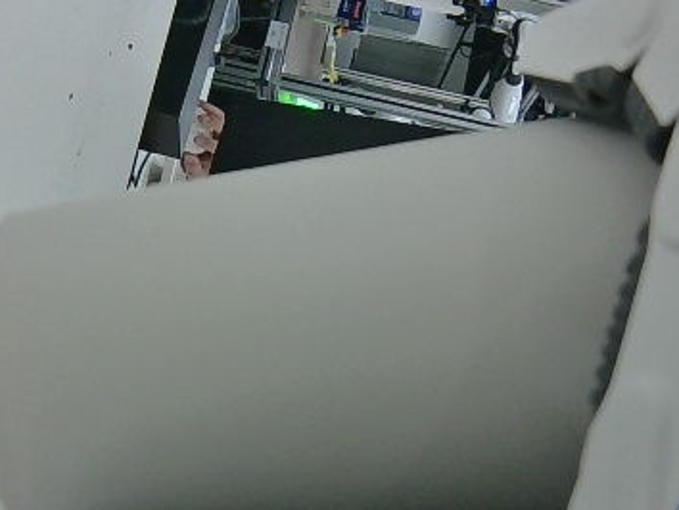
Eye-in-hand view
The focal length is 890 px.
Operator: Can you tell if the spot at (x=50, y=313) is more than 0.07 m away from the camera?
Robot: yes
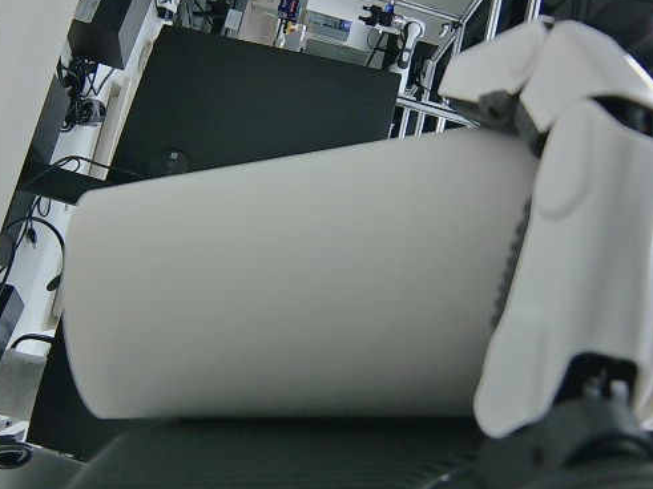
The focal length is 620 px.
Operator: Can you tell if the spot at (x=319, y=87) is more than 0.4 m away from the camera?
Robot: yes
